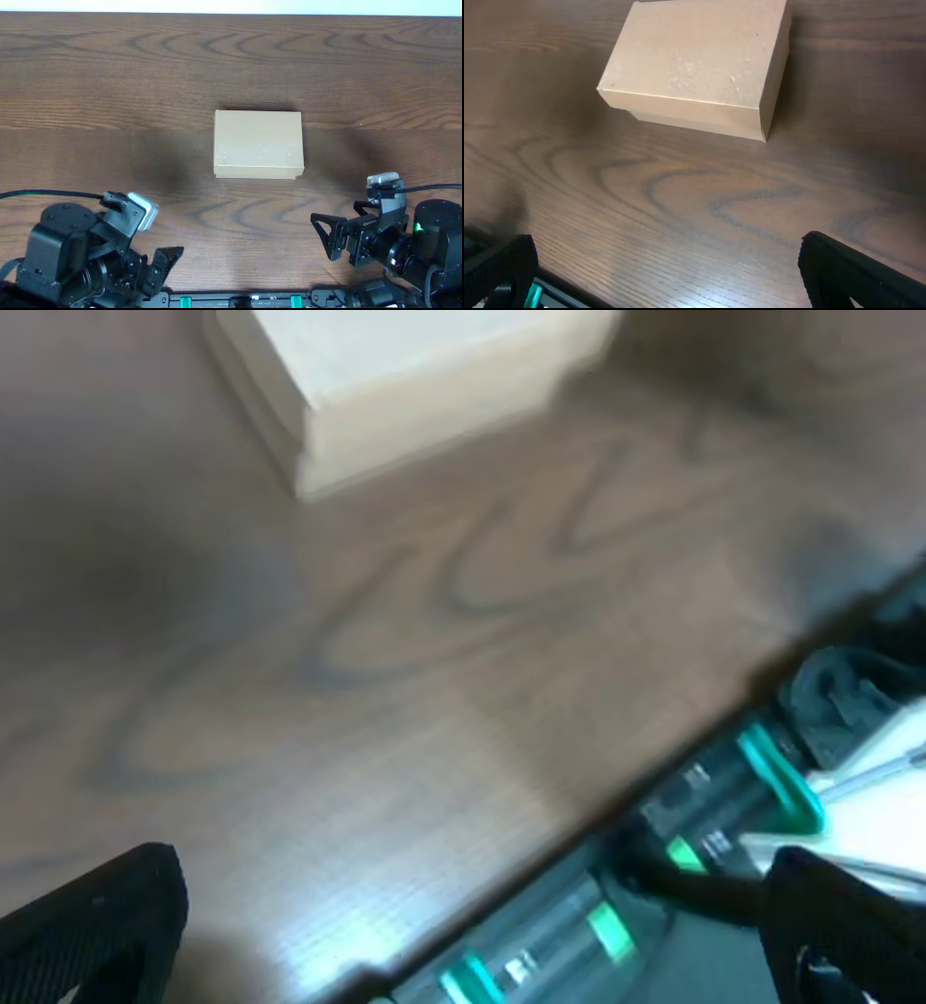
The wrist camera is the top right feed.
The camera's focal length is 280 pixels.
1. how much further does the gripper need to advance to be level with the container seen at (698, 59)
Approx. 24.1 centimeters
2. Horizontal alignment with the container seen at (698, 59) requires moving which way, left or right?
Right
